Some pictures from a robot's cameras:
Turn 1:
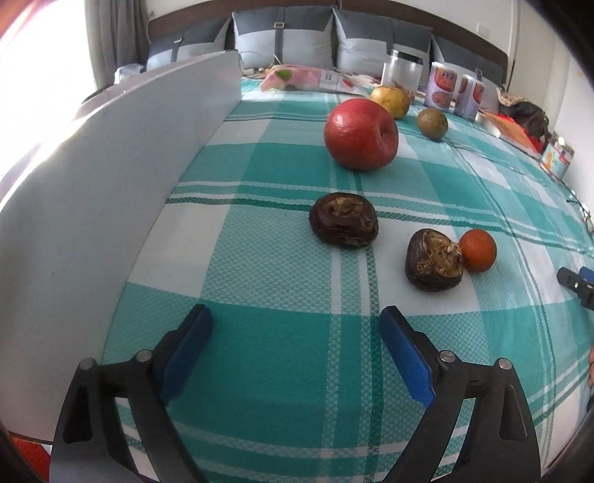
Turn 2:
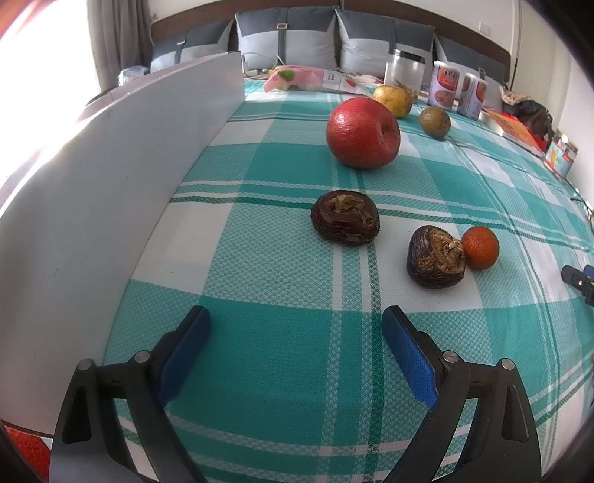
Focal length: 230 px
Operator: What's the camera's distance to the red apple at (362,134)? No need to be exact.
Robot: It's roughly 0.16 m from the lens.
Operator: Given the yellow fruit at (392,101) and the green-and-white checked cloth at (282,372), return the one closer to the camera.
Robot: The green-and-white checked cloth, by the look of it.
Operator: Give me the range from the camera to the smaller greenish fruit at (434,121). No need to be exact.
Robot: Around 0.24 m.
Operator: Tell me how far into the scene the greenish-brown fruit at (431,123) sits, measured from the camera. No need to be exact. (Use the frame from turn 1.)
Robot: The greenish-brown fruit at (431,123) sits about 0.24 m away.
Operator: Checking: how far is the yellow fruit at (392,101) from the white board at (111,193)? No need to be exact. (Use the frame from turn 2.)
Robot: ~0.36 m
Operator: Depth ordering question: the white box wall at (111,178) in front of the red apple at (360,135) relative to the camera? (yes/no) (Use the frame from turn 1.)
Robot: yes
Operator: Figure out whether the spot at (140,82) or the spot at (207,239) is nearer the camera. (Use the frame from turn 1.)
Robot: The spot at (207,239), I think.
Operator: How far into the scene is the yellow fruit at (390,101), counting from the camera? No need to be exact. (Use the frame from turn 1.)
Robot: 0.27 m from the camera.
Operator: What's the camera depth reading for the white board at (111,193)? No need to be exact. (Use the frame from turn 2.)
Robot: Roughly 0.10 m.
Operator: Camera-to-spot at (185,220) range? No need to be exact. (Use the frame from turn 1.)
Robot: It's about 0.16 m away.
